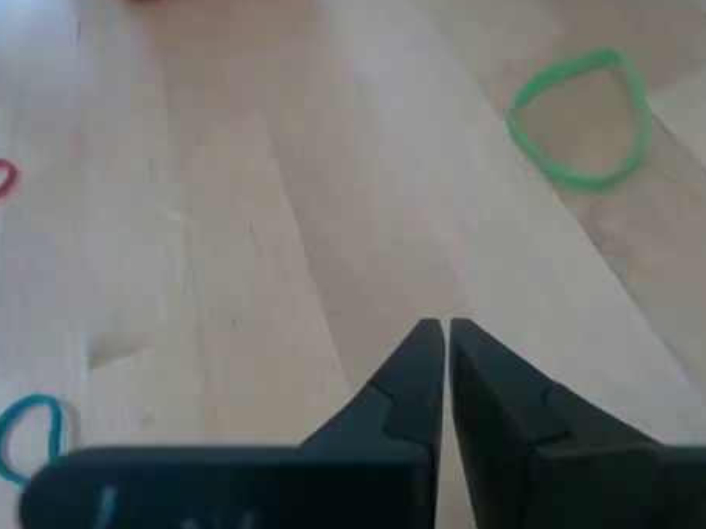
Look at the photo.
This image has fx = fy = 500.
> the camera and the point at (x=410, y=227) more than 20 in apart?
A. Yes B. No
B
> the camera and the point at (x=121, y=383) more than 5 in apart?
A. No B. Yes
B
> the camera and the point at (x=107, y=174) more than 7 in apart?
A. Yes B. No
A
> the camera and the point at (x=210, y=36) more than 17 in apart?
A. No B. Yes
A
